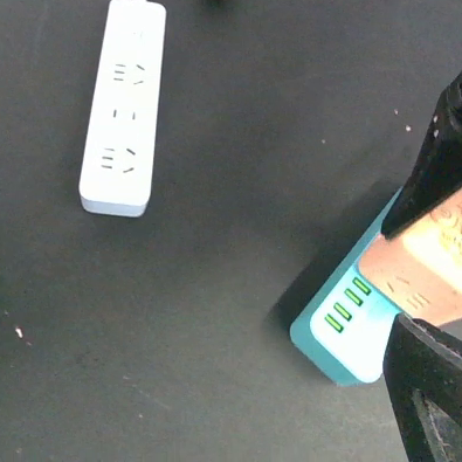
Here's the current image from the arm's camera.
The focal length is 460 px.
If I push the white power strip from its right side, will it move toward the centre or away from the centre of the photo?
away from the centre
Pushing the block at pixel 350,316 in a straight line until it touches the white power strip: which way does the block at pixel 350,316 travel in the camera's view, right or left?
left
Ranking the objects by how close they appear to the image's bottom edge, closest first, does the block at pixel 350,316 rank above the white power strip?
yes
If the block at pixel 350,316 slid a bit rightward in the camera's view, would the room between it and the gripper become smaller or larger?
larger
